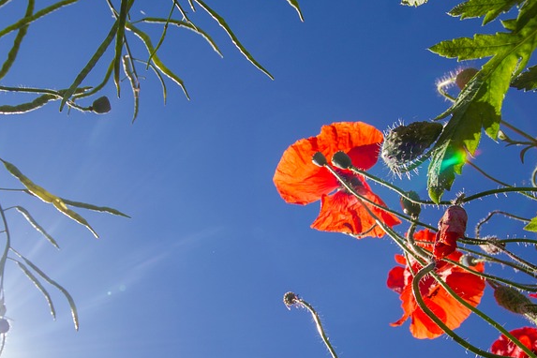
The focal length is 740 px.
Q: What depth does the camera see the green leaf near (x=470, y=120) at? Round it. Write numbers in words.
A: Twenty-five centimetres.
